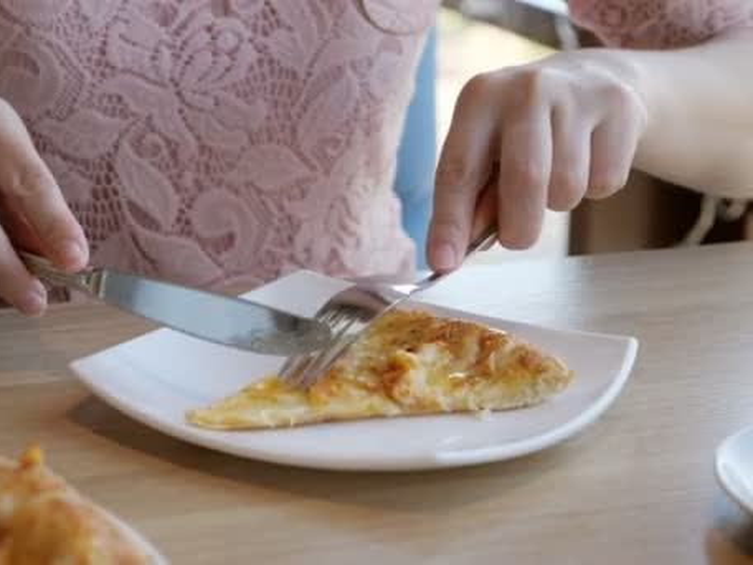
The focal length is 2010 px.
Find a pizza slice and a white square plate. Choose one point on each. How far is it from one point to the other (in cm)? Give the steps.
Pizza slice: pixel (403, 379), depth ≈ 92.4 cm
White square plate: pixel (349, 446), depth ≈ 87.8 cm
Offset across the image ≈ 3.9 cm
Depth offset = 92.4 - 87.8 = 4.6 cm
Total distance = √(offset across the image² + depth offset²) = √(3.9² + 4.6²) = 6.0 cm
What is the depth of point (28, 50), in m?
1.20
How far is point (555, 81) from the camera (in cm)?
104.0
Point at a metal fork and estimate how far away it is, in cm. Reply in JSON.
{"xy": [360, 316], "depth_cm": 98.7}
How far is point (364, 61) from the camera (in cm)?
127.3
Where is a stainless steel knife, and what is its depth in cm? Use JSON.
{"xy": [195, 311], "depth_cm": 94.6}
